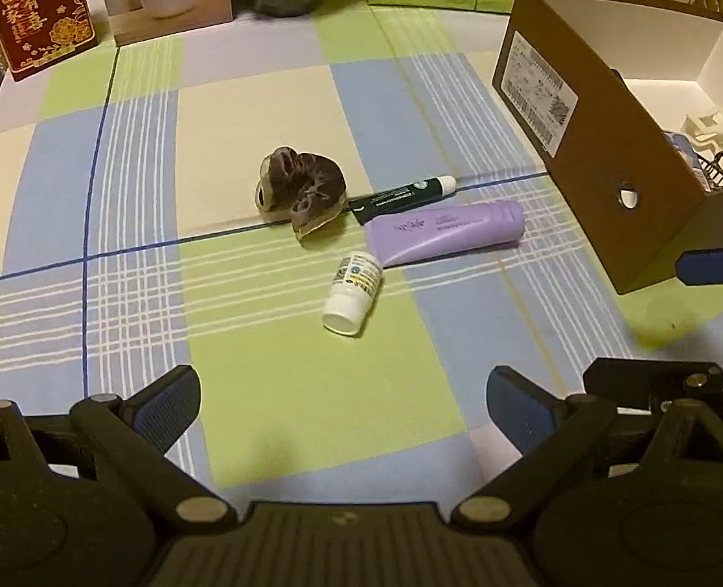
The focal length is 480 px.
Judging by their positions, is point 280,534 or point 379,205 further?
point 379,205

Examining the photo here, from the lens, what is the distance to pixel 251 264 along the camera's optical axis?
31.9cm

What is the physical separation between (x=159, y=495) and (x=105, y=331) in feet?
0.850

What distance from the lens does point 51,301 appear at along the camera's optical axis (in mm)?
288

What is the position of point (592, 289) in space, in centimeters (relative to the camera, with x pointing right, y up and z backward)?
(17.1, 0.1, -32.9)

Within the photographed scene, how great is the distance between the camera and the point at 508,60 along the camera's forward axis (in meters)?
0.389

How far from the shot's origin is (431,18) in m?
0.486

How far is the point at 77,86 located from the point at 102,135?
0.093m

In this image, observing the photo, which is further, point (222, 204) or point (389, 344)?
point (222, 204)

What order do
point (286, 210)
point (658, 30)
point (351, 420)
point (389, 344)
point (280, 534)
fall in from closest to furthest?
point (280, 534)
point (351, 420)
point (389, 344)
point (286, 210)
point (658, 30)

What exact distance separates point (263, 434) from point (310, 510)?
0.698ft

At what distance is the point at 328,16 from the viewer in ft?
1.538

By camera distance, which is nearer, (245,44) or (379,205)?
(379,205)

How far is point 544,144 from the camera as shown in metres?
0.374

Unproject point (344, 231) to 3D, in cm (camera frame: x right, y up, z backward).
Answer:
(-1.2, 4.4, -33.9)

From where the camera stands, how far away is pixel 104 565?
0.047 meters

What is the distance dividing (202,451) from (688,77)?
0.675m

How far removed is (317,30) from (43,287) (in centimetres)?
36.6

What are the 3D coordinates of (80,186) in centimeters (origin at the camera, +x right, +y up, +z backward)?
(-22.6, 8.3, -33.5)

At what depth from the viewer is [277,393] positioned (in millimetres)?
277

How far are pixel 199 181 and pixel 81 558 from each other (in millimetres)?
335

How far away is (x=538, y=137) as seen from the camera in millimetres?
381

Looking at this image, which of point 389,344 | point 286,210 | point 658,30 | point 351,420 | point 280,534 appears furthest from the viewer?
point 658,30
